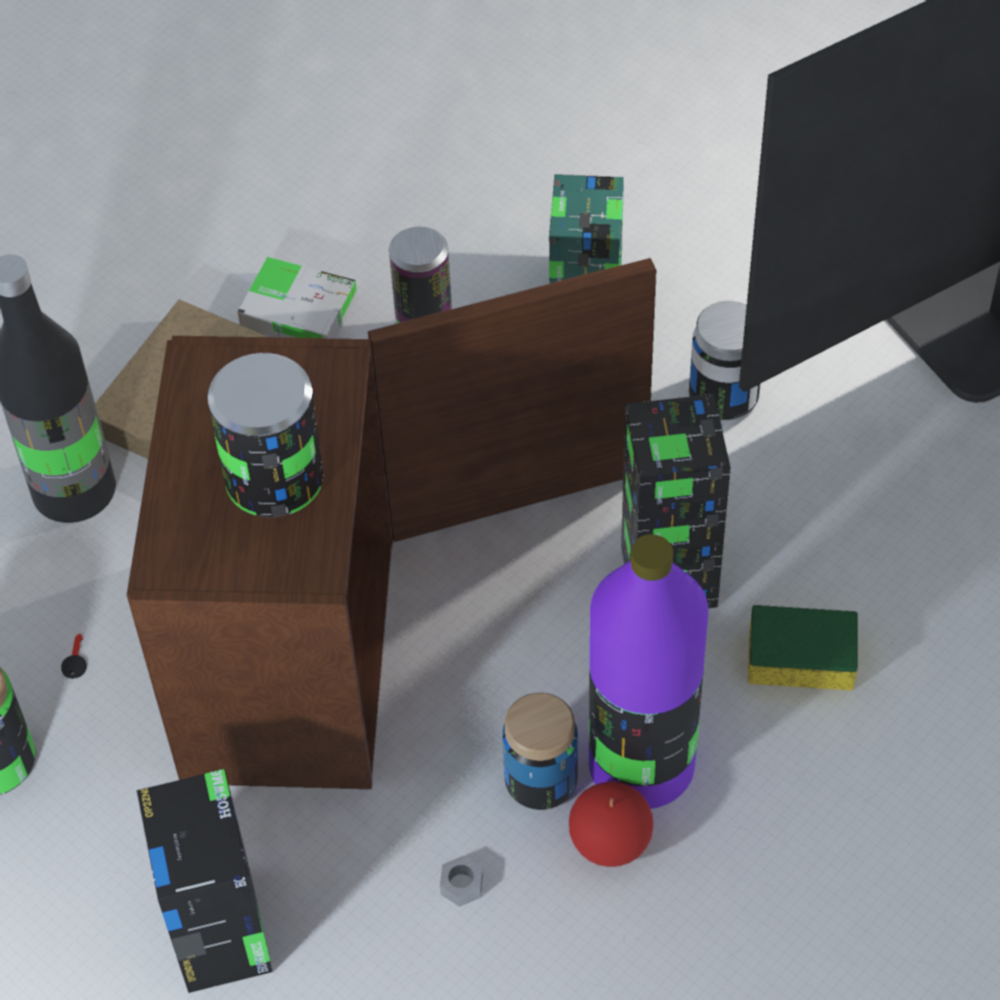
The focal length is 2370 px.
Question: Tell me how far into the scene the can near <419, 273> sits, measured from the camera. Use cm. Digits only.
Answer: 209

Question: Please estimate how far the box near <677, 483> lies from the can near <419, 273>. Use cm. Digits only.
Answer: 36

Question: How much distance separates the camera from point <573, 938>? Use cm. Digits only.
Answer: 186

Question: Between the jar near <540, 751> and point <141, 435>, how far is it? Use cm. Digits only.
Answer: 51

